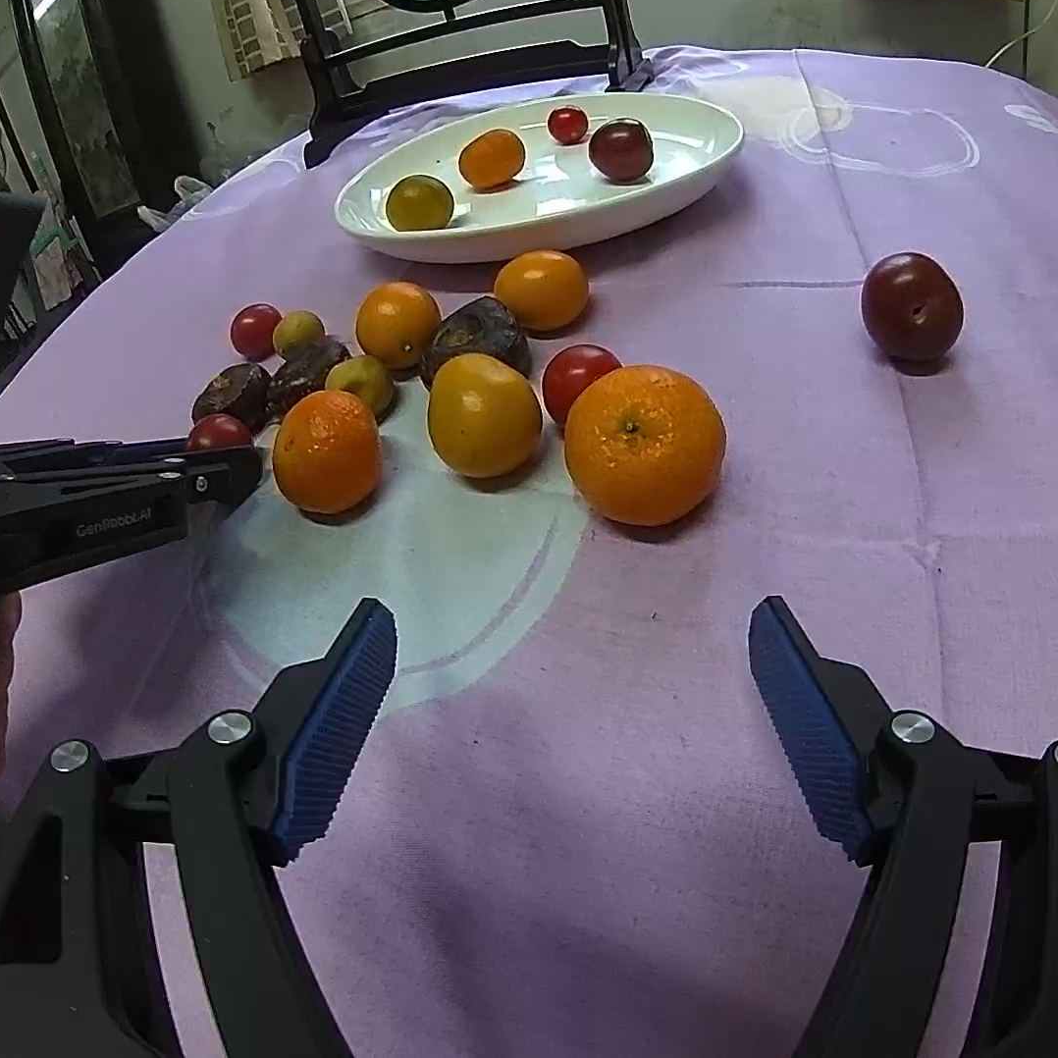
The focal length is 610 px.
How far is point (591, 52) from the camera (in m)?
0.488
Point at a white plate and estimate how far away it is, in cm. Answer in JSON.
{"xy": [705, 130], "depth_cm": 35.2}
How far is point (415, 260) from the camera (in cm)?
29.3
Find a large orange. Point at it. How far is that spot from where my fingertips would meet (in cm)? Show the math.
Where the fingertips would meet: pixel (579, 618), depth ≈ 12.9 cm
Large orange: pixel (645, 431), depth ≈ 15.6 cm
Forward = object depth − fingertip depth = 15.6 − 12.9 = 2.7 cm
Right of the fingertips ≈ 1.7 cm
Down from the fingertips ≈ -4.2 cm
Distance = √(forward² + right² + down²) = √(2.7² + 1.7² + (-4.2)²) = 5.3 cm
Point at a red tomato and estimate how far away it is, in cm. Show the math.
Pixel: (573, 369)
Edge pixels: (546, 405), (599, 347)
Size in the image = √((599 − 546)² + (405 − 347)²) = 79 px
True size ≈ 2.6 cm
Distance = focal length × true size ÷ size in the image = 610 × 2.6 ÷ 79 = 20.1 cm
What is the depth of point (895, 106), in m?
0.380
